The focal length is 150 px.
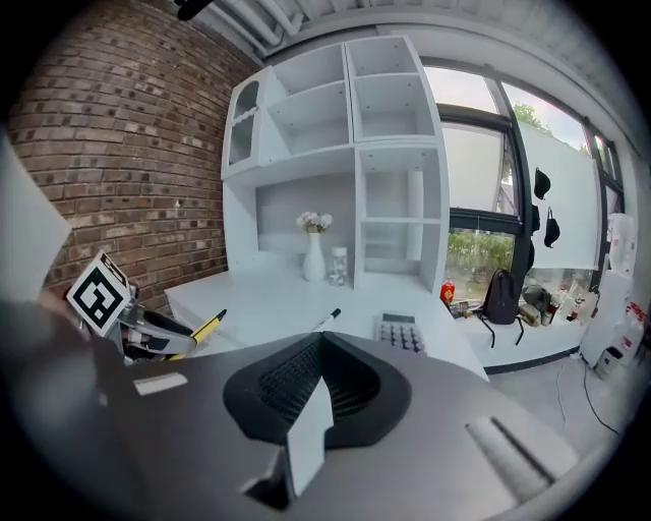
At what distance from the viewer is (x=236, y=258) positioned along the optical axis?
823mm

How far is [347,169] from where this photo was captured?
66.0 cm

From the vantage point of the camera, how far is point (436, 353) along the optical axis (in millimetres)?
222

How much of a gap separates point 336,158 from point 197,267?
0.89 meters

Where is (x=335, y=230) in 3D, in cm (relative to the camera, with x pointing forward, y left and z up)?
(84.8, -6.2, 15.6)

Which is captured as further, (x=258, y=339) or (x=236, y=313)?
(x=236, y=313)

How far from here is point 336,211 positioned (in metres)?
0.82

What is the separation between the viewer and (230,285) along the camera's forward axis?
1.912 ft

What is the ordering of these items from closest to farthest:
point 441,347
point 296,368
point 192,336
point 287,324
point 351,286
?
point 296,368 → point 192,336 → point 441,347 → point 287,324 → point 351,286

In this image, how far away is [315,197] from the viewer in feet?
2.77

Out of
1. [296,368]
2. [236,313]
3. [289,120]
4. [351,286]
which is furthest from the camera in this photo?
[289,120]

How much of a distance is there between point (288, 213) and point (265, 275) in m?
0.42

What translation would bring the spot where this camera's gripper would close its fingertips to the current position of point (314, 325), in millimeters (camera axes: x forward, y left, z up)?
(239, 15, -105)

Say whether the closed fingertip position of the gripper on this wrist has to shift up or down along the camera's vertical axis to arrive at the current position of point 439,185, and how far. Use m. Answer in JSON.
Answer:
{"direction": "up", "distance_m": 0.276}

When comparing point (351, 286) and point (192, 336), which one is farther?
point (351, 286)

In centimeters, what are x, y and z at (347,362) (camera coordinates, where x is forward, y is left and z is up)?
(7.9, -1.4, -6.1)

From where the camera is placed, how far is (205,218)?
744 mm

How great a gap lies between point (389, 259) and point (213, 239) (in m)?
0.98

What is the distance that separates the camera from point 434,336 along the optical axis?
10.60 inches

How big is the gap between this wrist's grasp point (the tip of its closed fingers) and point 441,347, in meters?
0.30

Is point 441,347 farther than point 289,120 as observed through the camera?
No

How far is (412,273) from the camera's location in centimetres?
65.8

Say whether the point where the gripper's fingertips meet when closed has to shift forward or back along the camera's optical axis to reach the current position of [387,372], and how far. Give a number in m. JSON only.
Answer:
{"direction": "back", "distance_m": 0.049}

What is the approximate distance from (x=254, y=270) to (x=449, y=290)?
4.303 feet

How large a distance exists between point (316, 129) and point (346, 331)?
95.5cm

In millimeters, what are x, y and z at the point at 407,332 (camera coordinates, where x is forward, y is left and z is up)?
(259, -161, -143)

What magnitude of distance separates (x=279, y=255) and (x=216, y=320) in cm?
70.6
